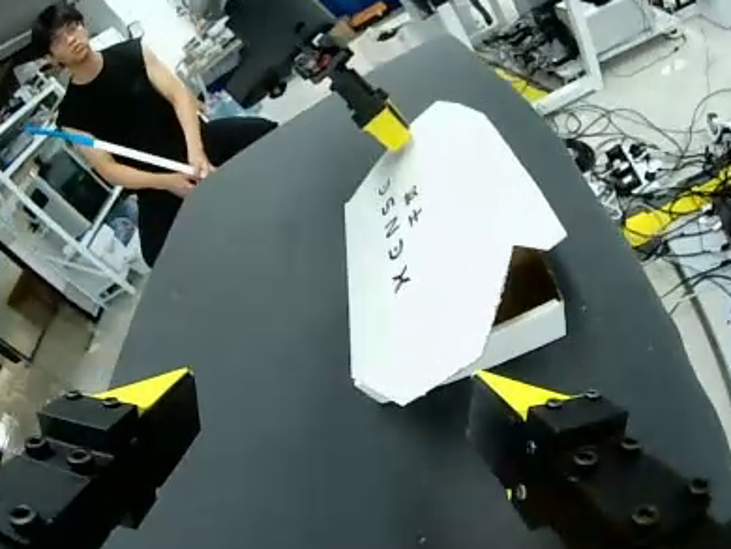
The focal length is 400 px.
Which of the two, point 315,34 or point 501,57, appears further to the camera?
point 501,57

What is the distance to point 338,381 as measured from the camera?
1.017ft

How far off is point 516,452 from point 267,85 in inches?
11.06

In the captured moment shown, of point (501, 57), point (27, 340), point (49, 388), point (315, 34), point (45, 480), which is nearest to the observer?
point (45, 480)

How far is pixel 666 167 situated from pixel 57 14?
196.4 centimetres

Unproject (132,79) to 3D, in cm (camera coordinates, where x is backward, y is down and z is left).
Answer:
(-100.7, -62.2, 75.4)

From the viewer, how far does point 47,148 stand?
2.450 metres

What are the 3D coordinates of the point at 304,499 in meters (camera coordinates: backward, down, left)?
(-0.256, 0.167, 0.041)

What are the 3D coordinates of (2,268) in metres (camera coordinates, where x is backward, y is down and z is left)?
(-3.140, 0.067, 4.148)

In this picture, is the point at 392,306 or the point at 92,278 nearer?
the point at 392,306

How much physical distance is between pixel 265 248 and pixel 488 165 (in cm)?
33.3

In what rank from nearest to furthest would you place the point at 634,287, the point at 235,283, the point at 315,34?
1. the point at 634,287
2. the point at 315,34
3. the point at 235,283

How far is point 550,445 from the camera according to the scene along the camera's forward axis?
74mm

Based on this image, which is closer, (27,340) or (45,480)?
(45,480)

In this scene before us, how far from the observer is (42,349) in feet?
11.159

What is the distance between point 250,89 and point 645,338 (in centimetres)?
32.4

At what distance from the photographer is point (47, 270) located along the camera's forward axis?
2.497 metres

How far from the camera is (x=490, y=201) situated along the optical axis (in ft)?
0.688

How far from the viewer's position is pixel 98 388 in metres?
2.165

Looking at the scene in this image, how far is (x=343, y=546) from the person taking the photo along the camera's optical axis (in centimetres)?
22.0

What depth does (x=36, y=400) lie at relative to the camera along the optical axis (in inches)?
107.24

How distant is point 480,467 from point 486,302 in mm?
109

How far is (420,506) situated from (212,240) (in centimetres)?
51.4
